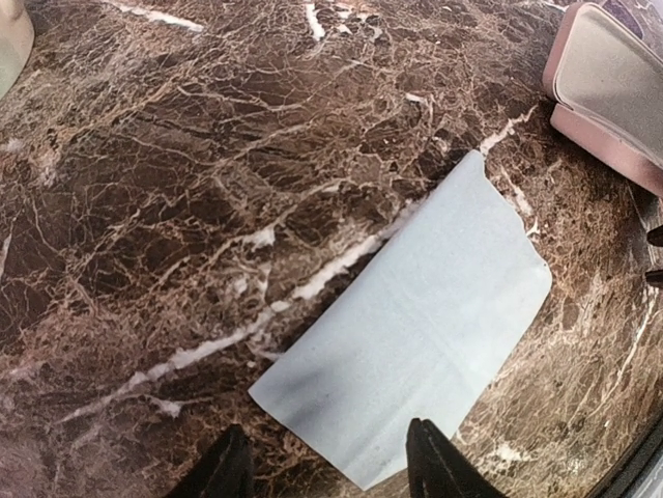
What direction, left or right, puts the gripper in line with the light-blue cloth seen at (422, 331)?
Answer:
right
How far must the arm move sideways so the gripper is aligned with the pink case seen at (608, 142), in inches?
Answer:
right 5.7
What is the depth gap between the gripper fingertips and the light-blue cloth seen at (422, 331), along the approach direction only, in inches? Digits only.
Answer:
1.9
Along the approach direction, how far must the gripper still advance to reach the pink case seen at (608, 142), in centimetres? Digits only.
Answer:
8.6
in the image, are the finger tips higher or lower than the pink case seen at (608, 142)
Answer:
lower
